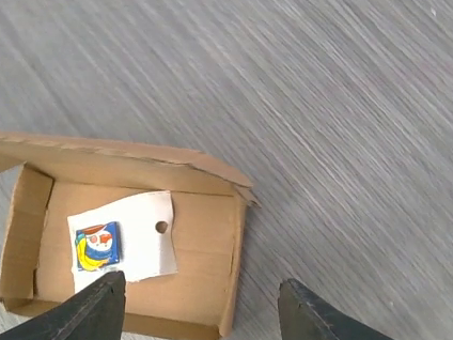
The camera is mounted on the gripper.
Prompt: Between saying the small white packet at (x=124, y=234) is on the photo's right and saying it is on the photo's left, which is the mistake, the second or the first?
Response: The first

Prompt: If the robot kept only the right half of the image, would the part of the cardboard at (x=72, y=175) still be visible?
Response: No

